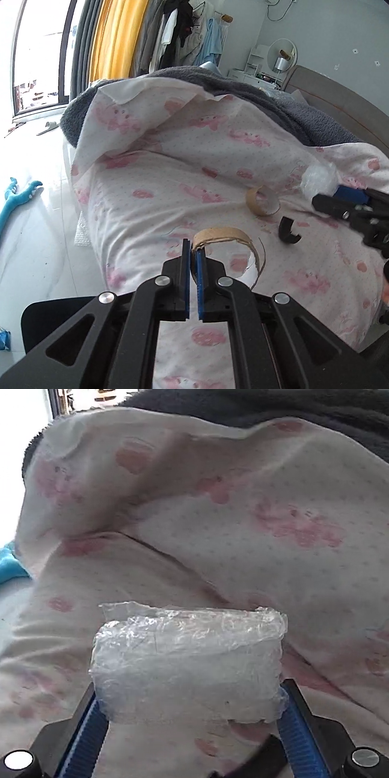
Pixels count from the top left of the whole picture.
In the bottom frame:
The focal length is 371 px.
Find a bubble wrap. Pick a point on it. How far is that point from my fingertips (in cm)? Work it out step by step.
Where the fingertips would meet: at (194, 693), depth ≈ 12.9 cm
Bubble wrap: at (187, 667), depth ≈ 10.4 cm
Forward = object depth − fingertip depth = 10.4 − 12.9 = -2.5 cm
Right of the fingertips ≈ -0.2 cm
Down from the fingertips ≈ -1.5 cm
Straight-line distance = √(forward² + right² + down²) = √((-2.5)² + (-0.2)² + (-1.5)²) = 2.9 cm
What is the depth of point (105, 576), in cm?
33.4
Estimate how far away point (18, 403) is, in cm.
166.4
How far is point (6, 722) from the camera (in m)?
0.218
